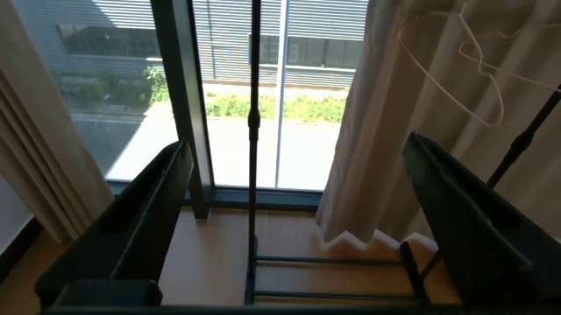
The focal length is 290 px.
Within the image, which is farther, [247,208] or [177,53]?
[247,208]

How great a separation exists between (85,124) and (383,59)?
1345 mm

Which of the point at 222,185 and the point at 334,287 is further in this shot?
the point at 222,185

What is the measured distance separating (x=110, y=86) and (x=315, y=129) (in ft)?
3.03

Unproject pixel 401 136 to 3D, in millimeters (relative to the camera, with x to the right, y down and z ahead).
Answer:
(455, -76, 1048)

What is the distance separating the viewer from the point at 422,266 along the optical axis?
1399mm

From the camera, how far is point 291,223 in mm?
1521

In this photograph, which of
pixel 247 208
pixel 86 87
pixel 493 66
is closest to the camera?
pixel 493 66

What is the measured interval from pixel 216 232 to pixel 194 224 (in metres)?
0.13

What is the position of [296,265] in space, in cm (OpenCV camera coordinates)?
(9.0, 51.3, 134.9)

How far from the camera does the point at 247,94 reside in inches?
49.52

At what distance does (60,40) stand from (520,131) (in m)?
1.75

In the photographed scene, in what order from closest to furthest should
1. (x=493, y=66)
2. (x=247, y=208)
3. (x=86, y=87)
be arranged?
1. (x=493, y=66)
2. (x=86, y=87)
3. (x=247, y=208)

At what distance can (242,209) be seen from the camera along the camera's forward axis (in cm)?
158.7

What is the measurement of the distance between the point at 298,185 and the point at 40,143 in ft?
3.82

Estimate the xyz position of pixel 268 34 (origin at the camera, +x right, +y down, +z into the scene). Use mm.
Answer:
(-34, -466, 1074)

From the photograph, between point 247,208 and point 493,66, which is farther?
point 247,208

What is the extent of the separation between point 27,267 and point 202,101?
111.7 cm

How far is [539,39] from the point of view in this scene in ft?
2.57

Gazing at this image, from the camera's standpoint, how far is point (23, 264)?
51.32 inches

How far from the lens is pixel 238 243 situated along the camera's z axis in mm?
1420

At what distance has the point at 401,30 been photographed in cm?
81.0

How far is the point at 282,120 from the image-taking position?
1.34 metres
